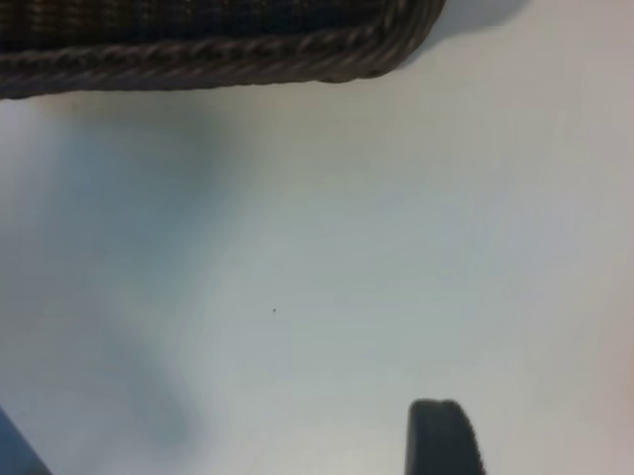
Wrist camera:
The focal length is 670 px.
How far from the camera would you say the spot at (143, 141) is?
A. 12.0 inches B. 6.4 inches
A.
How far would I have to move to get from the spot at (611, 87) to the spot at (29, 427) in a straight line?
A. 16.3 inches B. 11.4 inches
B.
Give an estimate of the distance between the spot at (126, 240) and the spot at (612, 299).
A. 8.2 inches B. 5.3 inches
A.
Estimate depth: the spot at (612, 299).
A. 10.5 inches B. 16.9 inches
A.
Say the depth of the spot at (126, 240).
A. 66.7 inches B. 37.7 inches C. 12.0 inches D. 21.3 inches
C.
